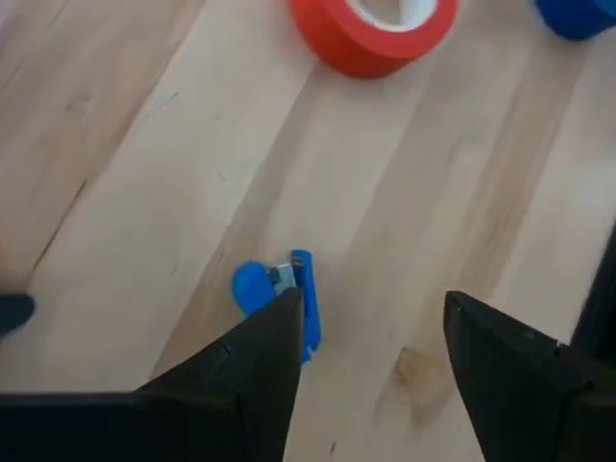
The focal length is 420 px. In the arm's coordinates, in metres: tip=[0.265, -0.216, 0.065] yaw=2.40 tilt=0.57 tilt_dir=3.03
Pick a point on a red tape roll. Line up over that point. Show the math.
Red tape roll: at (366, 46)
Going straight down, the gripper lands at: (298, 281)
Offset right in the picture ≈ 0.016 m
Offset up in the picture ≈ 0.083 m
Picture right, in the arm's axes = (cos(yaw), sin(yaw)) = (cos(2.40), sin(2.40)) = (-0.737, 0.675)
Picture up, in the arm's axes = (-sin(yaw), cos(yaw)) = (-0.675, -0.737)
Move = offset right × picture right + offset up × picture up = 0.016 × (-0.737, 0.675) + 0.083 × (-0.675, -0.737) = (-0.068, -0.050) m
Goal = tip + move = (0.265, -0.216) + (-0.068, -0.050) = (0.197, -0.266) m
Distance to move = √((-0.068)² + (-0.050)²) = 0.084 m
Already lined up (within 0.02 m)? 0.084 ≥ 0.02, so no
